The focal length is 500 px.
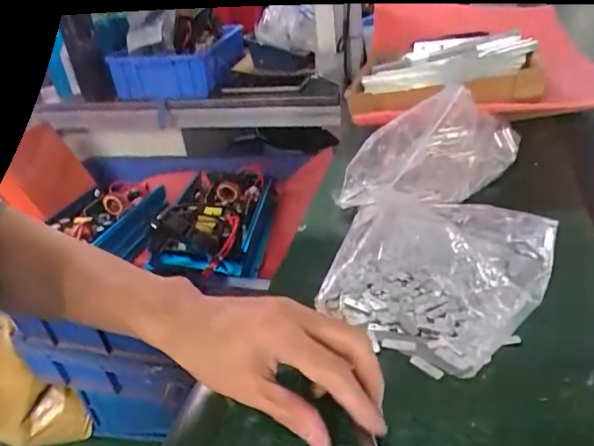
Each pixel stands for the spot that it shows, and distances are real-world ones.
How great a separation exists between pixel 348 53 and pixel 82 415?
99.7 centimetres

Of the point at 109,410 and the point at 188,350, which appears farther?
the point at 109,410

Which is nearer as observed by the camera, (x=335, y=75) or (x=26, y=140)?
(x=335, y=75)

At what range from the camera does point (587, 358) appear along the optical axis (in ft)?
1.14

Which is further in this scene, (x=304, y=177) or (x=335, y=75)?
(x=304, y=177)

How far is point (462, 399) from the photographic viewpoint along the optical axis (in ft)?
1.09

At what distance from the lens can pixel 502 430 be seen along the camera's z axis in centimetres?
31.2

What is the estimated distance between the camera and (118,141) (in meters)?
0.93

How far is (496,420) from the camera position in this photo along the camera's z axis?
1.045ft

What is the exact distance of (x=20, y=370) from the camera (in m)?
1.03

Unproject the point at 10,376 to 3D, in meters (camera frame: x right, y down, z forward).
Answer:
(-0.589, 0.315, 1.024)

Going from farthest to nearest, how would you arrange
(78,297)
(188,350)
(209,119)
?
1. (209,119)
2. (78,297)
3. (188,350)

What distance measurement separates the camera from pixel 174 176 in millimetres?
1004

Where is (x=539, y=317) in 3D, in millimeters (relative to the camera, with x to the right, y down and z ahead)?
(189, 74, 389)

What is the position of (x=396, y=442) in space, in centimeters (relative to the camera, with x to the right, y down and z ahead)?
(6.2, 13.6, 31.1)

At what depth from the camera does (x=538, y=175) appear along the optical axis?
2.028 feet

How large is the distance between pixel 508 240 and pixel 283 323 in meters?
0.24

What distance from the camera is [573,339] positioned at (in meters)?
0.36

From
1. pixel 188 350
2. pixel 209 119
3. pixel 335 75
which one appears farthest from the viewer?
pixel 209 119

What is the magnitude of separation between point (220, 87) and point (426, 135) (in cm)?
45.9

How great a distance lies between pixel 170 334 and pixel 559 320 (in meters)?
0.29

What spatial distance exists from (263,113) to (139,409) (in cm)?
65.4

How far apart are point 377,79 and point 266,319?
1.422ft
